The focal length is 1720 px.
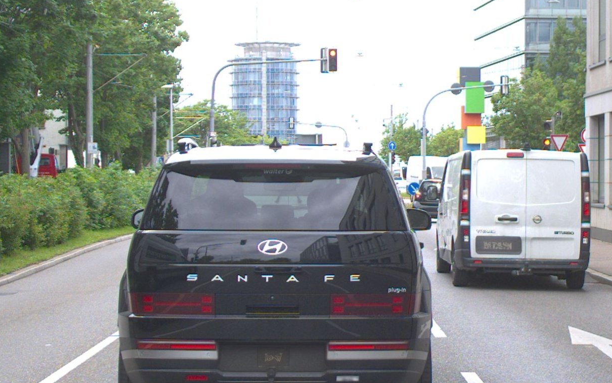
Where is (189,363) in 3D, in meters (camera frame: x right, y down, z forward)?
(-0.64, 0.93, 9.32)

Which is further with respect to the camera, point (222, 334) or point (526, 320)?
point (526, 320)

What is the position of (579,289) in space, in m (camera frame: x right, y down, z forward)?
(3.90, 1.39, 24.54)

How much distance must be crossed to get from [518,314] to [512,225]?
3.87m

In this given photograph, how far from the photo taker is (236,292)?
9.25 meters

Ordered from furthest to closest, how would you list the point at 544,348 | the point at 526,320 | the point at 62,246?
the point at 62,246 → the point at 526,320 → the point at 544,348

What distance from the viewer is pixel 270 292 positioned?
908 cm

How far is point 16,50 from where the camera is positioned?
55.6 meters

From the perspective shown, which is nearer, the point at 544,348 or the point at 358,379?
the point at 358,379

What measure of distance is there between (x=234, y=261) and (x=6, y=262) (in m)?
19.7

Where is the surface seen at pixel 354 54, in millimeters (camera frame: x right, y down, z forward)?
(1890, -5292, 66955)

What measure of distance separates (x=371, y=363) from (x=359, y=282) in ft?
1.43

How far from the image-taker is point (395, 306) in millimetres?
9240

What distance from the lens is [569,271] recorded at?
2319 cm

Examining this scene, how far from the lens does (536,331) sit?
17437 mm

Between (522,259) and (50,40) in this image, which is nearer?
(522,259)

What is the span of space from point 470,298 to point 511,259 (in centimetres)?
136

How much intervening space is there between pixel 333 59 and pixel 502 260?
44559 millimetres

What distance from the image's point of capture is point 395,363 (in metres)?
9.32

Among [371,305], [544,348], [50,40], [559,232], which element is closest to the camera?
[371,305]

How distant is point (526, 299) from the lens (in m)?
22.0

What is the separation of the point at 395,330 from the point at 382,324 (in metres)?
0.08

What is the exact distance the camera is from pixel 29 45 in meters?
56.2
